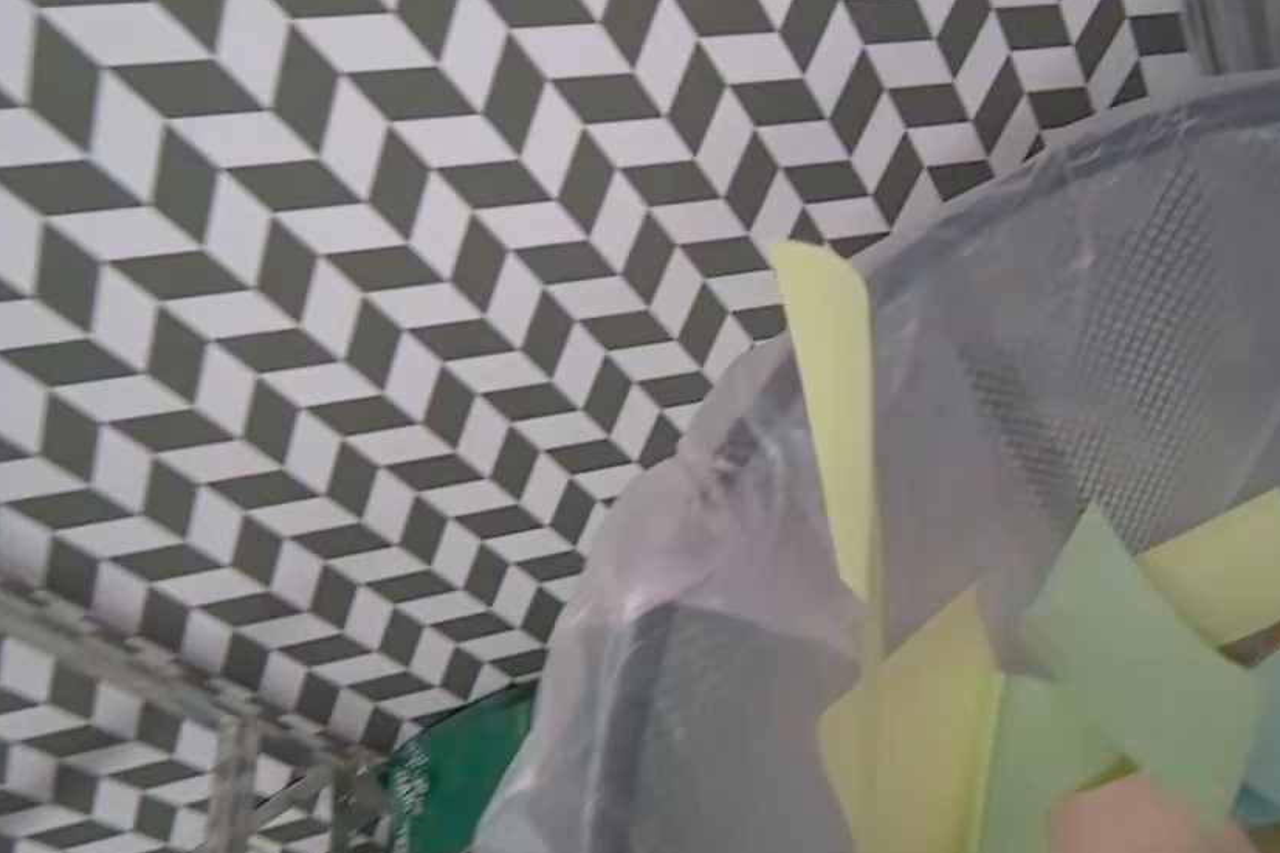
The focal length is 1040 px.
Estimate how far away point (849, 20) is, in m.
0.38
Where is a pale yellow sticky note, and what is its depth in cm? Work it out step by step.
Position in the image: (1229, 571)
Endpoints: (1208, 522), (1261, 629)
Size in the image = √((1261 − 1208)² + (629 − 522)²) = 119 px
Actual size ≈ 3.4 cm
Distance from the camera = focal length × actual size ÷ size in the image = 1040 × 3.4 ÷ 119 = 29.7 cm
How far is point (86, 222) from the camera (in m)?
0.34
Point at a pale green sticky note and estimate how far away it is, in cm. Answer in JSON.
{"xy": [1054, 752], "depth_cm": 25.7}
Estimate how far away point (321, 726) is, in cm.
50.6
